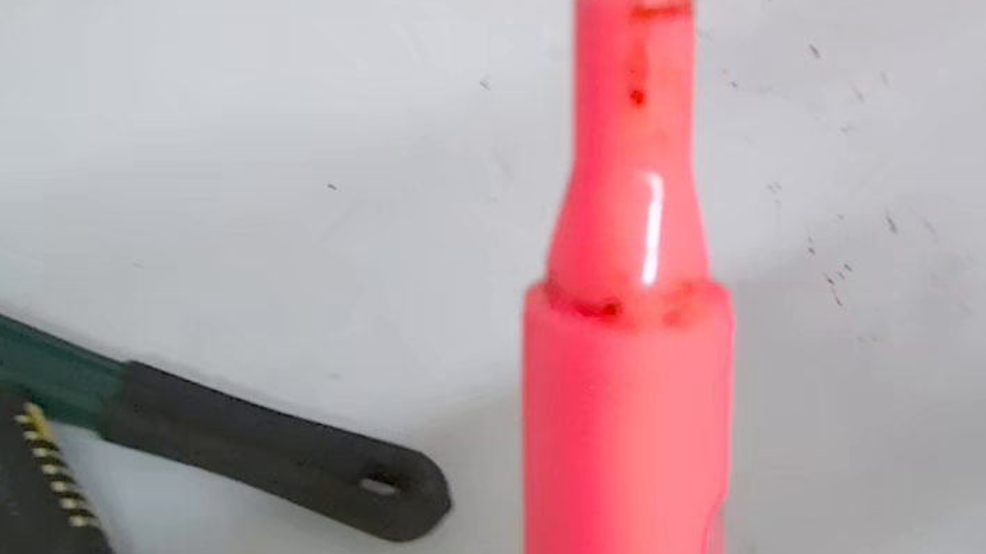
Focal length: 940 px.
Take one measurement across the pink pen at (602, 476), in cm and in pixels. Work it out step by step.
Real size: about 1.4 cm
Endpoints: (525, 476), (726, 476)
Size in pixels = 726 - 525 = 201 px
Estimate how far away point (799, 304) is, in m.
0.377
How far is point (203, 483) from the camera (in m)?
0.281
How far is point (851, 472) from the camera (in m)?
0.334
